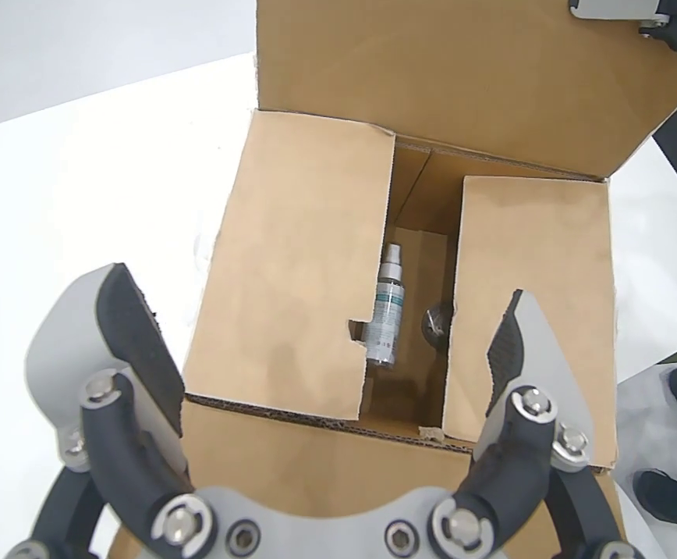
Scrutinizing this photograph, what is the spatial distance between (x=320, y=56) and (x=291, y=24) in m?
0.029

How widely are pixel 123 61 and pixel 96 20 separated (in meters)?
0.239

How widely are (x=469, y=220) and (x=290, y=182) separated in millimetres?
156

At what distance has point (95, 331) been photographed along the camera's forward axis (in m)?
0.084

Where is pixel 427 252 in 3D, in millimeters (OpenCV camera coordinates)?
(106, -32, 451)

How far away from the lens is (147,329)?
0.338ft

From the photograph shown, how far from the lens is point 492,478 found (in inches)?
2.69

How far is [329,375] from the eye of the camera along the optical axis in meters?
0.250

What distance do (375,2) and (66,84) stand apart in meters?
1.432

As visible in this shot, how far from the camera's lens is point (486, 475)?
69mm

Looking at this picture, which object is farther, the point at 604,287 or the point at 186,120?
the point at 186,120

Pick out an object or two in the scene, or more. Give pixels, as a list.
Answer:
- spray bottle (388, 315)

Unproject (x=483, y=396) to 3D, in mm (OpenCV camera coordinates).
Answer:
(107, 86, 275)

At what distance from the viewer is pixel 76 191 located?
43.9 centimetres

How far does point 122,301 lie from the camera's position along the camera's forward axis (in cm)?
9.6

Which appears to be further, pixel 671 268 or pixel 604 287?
pixel 671 268

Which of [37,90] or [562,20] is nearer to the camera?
[562,20]

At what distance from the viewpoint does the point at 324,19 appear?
0.795 ft
